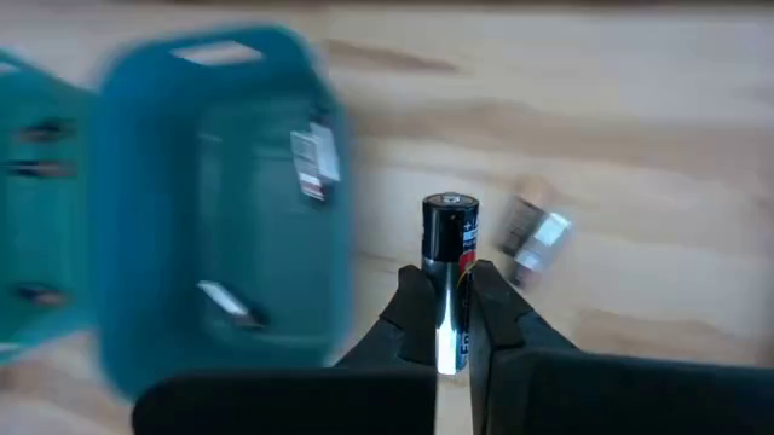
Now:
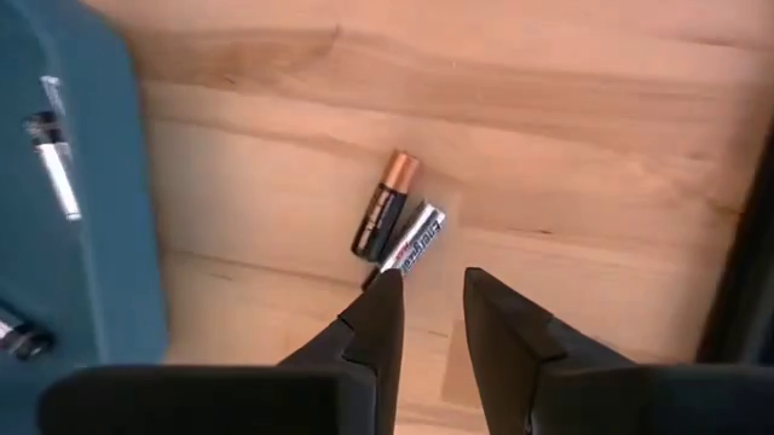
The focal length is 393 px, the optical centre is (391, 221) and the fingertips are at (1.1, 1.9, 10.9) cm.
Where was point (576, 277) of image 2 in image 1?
[675, 270]
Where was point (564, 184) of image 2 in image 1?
[659, 200]
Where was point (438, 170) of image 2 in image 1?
[561, 192]
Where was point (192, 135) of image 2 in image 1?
[386, 173]
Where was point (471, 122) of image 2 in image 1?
[583, 159]
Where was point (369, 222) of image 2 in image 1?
[514, 229]
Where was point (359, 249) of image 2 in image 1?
[507, 248]
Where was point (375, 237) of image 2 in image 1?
[519, 239]
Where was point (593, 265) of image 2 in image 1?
[688, 261]
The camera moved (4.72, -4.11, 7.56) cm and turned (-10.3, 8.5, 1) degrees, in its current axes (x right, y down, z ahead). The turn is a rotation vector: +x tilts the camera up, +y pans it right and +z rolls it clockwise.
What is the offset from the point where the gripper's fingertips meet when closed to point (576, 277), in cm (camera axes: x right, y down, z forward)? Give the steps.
Same point in image 1: (675, 270)
Lens distortion: small
Corrected for the turn = (675, 270) rotated by (10.3, -8.5, -1) degrees = (593, 194)
Parallax in y = 194 - 277 = -83 px
Pixels from centre = 194 - 221 = -27 px
Depth = (focal length * move down - pixels from centre * move ahead) / parallax = (393 * (-4.11) - (-27) * 7.56) / (-83) = (-1615.23 - (-204.12)) / (-83) = -1411.11 / (-83) = 17.0 cm
Right of the camera = (x - centre x) * depth / focal length = (576 - 391) * 17.0 / 393 = 8.0 cm
Down from the camera = (y - centre y) * depth / focal length = (277 - 221) * 17.0 / 393 = 2.4 cm
From the fingertips = (right, down, depth) - fingertips = (8.0, 2.4, 17.0) - (1.1, 1.9, 10.9) = (6.9, 0.5, 6.1) cm
If I closed now, would that point be between the fingertips? no
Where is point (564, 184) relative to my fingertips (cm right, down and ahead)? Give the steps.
Same point in image 1: (659, 200)
Lens distortion: small
Corrected for the turn = (659, 200) rotated by (10.3, -8.5, -1) degrees = (585, 128)
Parallax in y = 128 - 184 = -56 px
Pixels from centre = 128 - 221 = -93 px
Depth = (focal length * move down - pixels from centre * move ahead) / parallax = (393 * (-4.11) - (-93) * 7.56) / (-56) = (-1615.23 - (-703.08)) / (-56) = -912.15 / (-56) = 16.3 cm
Right of the camera = (x - centre x) * depth / focal length = (564 - 391) * 16.3 / 393 = 7.2 cm
Down from the camera = (y - centre y) * depth / focal length = (184 - 221) * 16.3 / 393 = -1.5 cm
From the fingertips = (right, down, depth) - fingertips = (7.2, -1.5, 16.3) - (1.1, 1.9, 10.9) = (6.1, -3.4, 5.4) cm
If I closed now, would that point be between the fingertips? no
